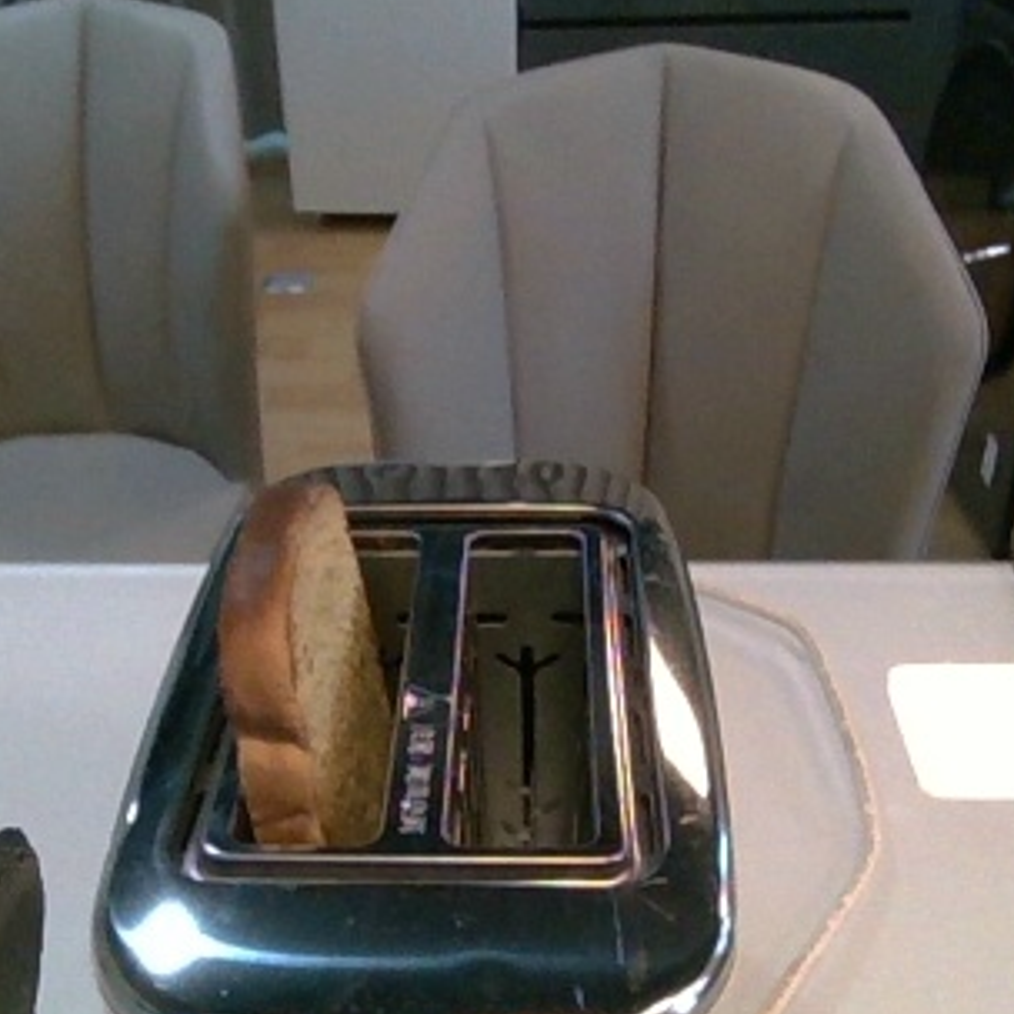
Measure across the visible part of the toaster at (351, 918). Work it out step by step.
True span ≈ 14.2 cm
Opposite edges: (98, 918), (732, 918)
Span in pixels = 732 - 98 = 634 px
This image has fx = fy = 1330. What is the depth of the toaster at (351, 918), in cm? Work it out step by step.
Distance from the camera = focal length · true span / span in pixels = 1330 · 14.2 / 634 = 29.8 cm
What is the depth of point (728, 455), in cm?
116.5
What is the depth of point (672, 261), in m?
1.12
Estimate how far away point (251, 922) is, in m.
0.29
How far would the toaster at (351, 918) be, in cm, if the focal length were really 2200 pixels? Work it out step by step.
Distance from the camera = focal length · true span / span in pixels = 2200 · 14.2 / 634 = 49.3 cm
